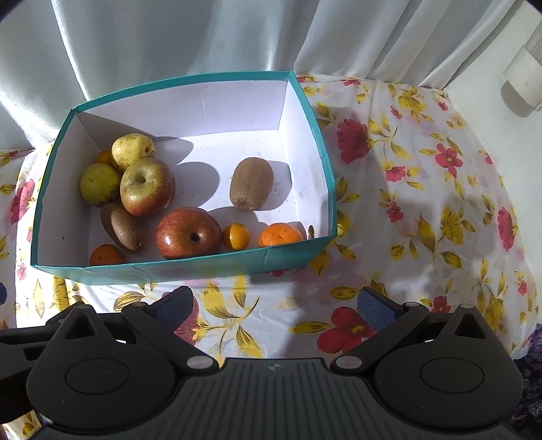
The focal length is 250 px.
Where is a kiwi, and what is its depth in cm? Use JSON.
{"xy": [253, 177], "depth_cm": 27.9}
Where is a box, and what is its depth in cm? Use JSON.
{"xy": [204, 123], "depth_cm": 31.4}
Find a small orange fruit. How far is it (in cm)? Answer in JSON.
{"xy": [236, 236], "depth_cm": 26.5}
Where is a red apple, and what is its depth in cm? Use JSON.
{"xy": [189, 231], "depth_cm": 23.7}
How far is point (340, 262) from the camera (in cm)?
29.4
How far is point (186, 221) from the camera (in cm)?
23.6
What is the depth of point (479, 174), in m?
0.377
